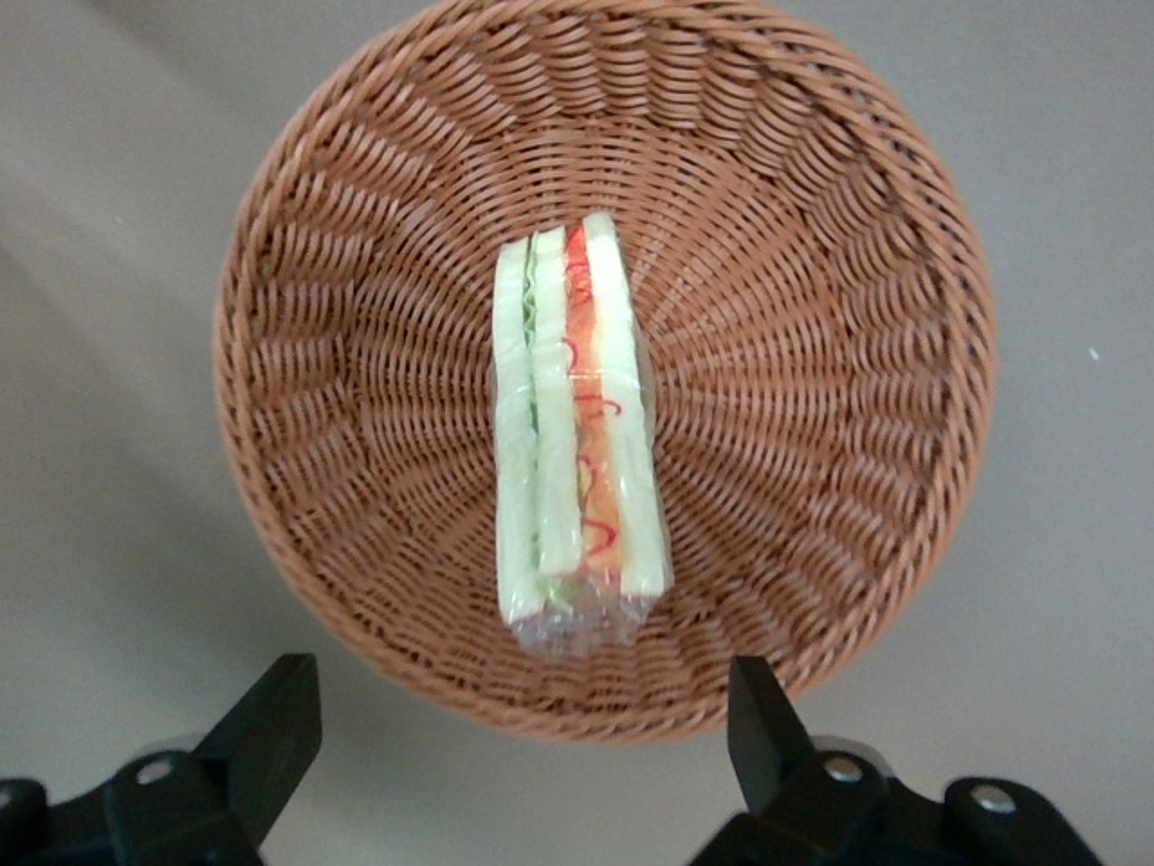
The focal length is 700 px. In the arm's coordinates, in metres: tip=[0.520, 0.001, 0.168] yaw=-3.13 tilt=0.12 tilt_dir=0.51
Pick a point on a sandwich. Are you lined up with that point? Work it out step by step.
Sandwich: pixel (577, 433)
Going straight down, the gripper lands at: (553, 594)
Error right in the picture ~ 0.003 m
Error up in the picture ~ 0.041 m
Picture right, in the arm's axes = (cos(yaw), sin(yaw)) = (cos(-3.13), sin(-3.13)) = (-1.000, -0.012)
Picture up, in the arm's axes = (-sin(yaw), cos(yaw)) = (0.012, -1.000)
Move = error right * picture right + error up * picture up = 0.003 * (-1.000, -0.012) + 0.041 * (0.012, -1.000) = (-0.003, -0.041) m
New position = tip + move = (0.520, 0.001) + (-0.003, -0.041) = (0.517, -0.040) m
Distance to move = sqrt((-0.003)**2 + (-0.041)**2) = 0.041 m
Lined up (within 0.02 m)? 0.041 >= 0.02, so no
